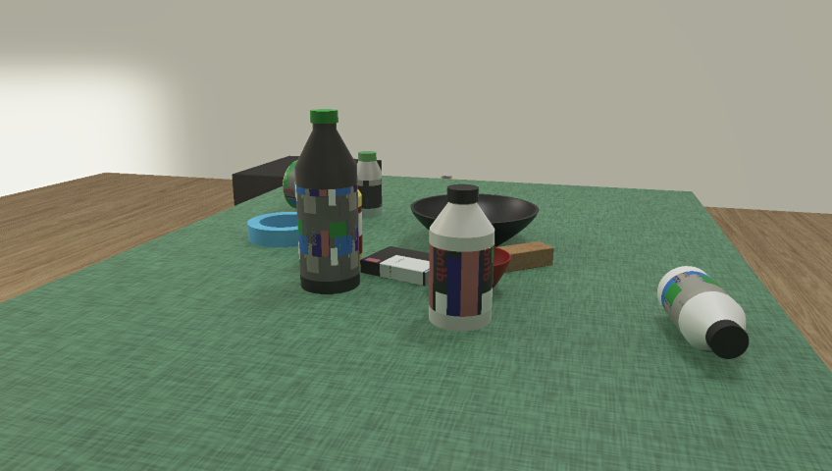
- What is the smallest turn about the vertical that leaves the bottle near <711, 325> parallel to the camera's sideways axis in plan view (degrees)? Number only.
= 84
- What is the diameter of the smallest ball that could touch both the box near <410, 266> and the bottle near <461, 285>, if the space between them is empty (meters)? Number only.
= 0.064
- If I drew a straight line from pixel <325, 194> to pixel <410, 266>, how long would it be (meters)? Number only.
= 0.138
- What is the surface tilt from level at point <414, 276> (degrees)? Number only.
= 89
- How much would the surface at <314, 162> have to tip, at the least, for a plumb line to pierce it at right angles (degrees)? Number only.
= 62
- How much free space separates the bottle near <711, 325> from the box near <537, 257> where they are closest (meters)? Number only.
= 0.172
